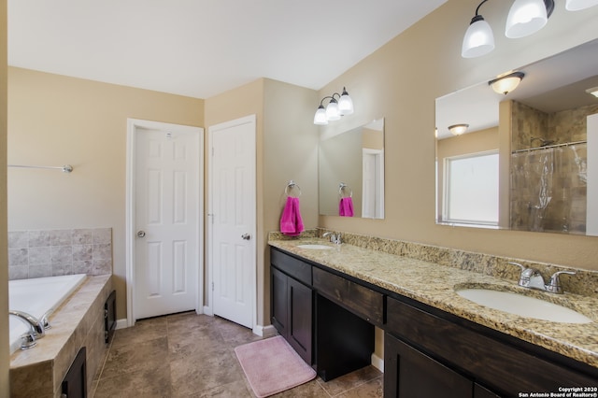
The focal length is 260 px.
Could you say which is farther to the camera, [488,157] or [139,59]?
[139,59]

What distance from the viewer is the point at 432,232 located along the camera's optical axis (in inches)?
62.9

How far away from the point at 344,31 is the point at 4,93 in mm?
1832

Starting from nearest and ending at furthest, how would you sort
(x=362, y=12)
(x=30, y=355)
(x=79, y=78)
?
(x=30, y=355) < (x=362, y=12) < (x=79, y=78)

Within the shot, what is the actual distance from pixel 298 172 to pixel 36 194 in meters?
2.37

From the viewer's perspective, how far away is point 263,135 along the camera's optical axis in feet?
8.00

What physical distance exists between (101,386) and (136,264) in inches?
45.3

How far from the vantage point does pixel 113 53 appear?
2.05 meters

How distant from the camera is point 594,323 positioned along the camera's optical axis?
2.57ft

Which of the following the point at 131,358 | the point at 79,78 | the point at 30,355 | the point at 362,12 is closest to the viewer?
the point at 30,355

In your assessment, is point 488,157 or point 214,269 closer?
point 488,157

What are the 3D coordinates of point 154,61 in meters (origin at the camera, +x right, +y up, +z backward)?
(-1.22, 1.16, -2.17)

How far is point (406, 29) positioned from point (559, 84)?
1.00 metres

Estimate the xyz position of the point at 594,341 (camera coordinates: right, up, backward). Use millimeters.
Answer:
(766, -369, -666)

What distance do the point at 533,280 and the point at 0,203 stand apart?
215 cm

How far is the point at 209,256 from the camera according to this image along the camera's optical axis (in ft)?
9.44

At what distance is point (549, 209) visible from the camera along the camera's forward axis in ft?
3.70

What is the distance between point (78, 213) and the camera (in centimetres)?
243

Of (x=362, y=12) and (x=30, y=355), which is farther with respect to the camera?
(x=362, y=12)

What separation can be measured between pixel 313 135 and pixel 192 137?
1.40m

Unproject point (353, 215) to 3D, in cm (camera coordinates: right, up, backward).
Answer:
(48, -14, -226)

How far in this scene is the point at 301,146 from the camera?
2.63 metres

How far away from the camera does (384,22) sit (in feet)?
5.58
